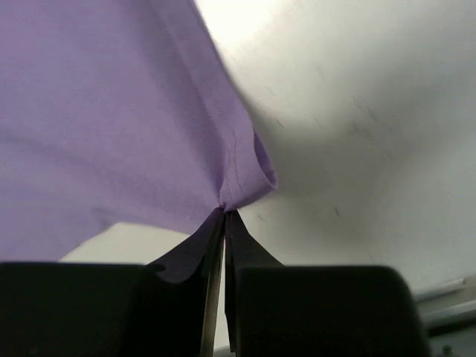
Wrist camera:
Operator: By how much should the gripper move forward to bring its tips level with the wrinkled cloth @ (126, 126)? A rough figure will do.
Robot: It's 46 millimetres.
Operator: Is the wrinkled cloth located on the left relative to the gripper in this image? Write 1 for yes and 0 for no.
Robot: 1
